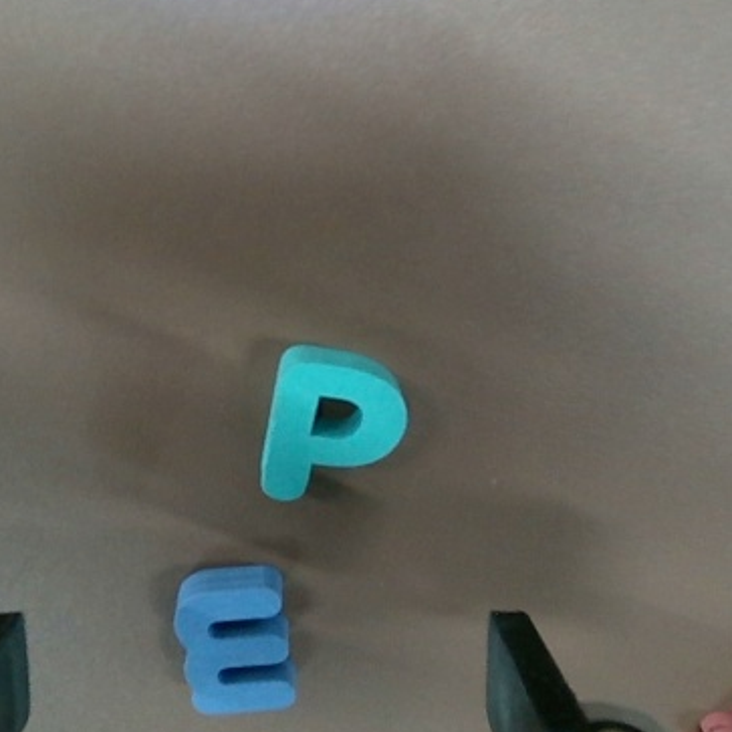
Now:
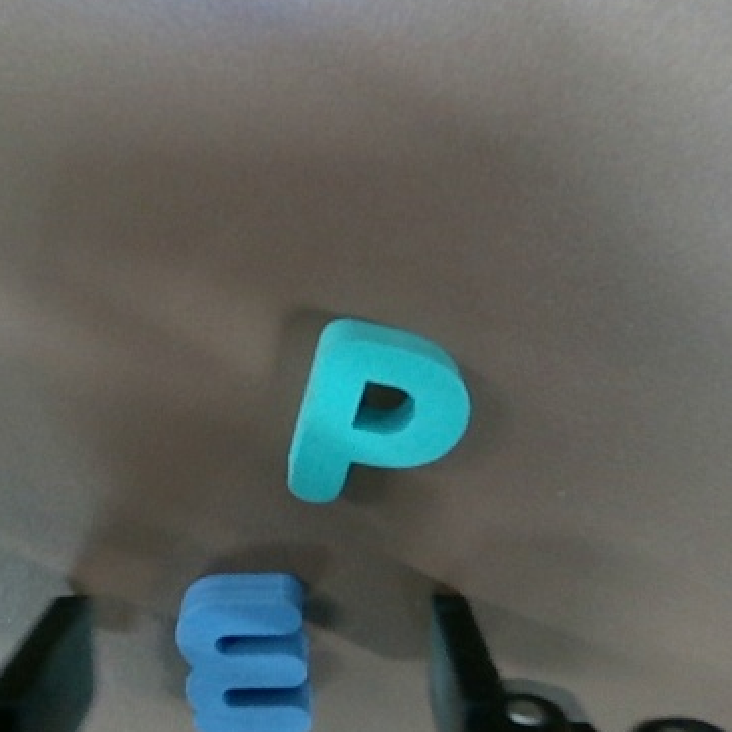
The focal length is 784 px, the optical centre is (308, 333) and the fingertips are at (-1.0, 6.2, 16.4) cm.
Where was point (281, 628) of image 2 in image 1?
[264, 612]
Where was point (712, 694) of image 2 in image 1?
[643, 647]
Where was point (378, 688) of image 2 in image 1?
[352, 660]
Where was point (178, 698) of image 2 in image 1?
[178, 679]
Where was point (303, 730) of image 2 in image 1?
[289, 703]
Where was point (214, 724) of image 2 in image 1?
[211, 702]
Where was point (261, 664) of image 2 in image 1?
[249, 645]
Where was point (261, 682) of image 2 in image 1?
[250, 661]
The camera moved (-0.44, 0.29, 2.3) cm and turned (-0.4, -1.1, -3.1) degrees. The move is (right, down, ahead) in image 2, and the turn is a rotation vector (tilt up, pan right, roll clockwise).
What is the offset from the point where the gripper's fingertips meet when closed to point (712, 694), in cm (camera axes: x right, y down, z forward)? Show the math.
Same point in image 1: (643, 647)
Lens distortion: small
Corrected for the turn = (643, 647) rotated by (0.4, 1.1, 3.1) degrees = (642, 661)
Shift in x = 642 - 712 = -70 px
Pixels from centre = 642 - 308 = 334 px
Depth = (focal length * move right - pixels from centre * move ahead) / shift = (784 * (-0.44) - 334 * 2.3) / (-70) = (-344.96 - 768.2) / (-70) = -1113.16 / (-70) = 15.9 cm
Right of the camera = (x - centre x) * depth / focal length = (712 - 308) * 15.9 / 784 = 8.2 cm
Down from the camera = (y - centre y) * depth / focal length = (694 - 333) * 15.9 / 784 = 7.3 cm
Offset = (right, down, depth) - fingertips = (8.2, 7.3, 15.9) - (-1.0, 6.2, 16.4) = (9.2, 1.1, -0.5) cm
Would the fingertips close on that exact spot? no
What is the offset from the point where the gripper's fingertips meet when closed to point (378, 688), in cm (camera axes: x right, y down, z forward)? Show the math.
Same point in image 1: (352, 660)
Lens distortion: small
Corrected for the turn = (352, 660) rotated by (0.4, 1.1, 3.1) degrees = (349, 656)
Shift in y = 656 - 688 = -32 px
Pixels from centre = 656 - 333 = 323 px
Depth = (focal length * move down - pixels from centre * move ahead) / shift = (784 * 0.29 - 323 * 2.3) / (-32) = (227.36 - 742.9) / (-32) = -515.54 / (-32) = 16.1 cm
Right of the camera = (x - centre x) * depth / focal length = (378 - 308) * 16.1 / 784 = 1.4 cm
Down from the camera = (y - centre y) * depth / focal length = (688 - 333) * 16.1 / 784 = 7.3 cm
Offset = (right, down, depth) - fingertips = (1.4, 7.3, 16.1) - (-1.0, 6.2, 16.4) = (2.4, 1.1, -0.3) cm
Would the fingertips close on that exact spot? maybe
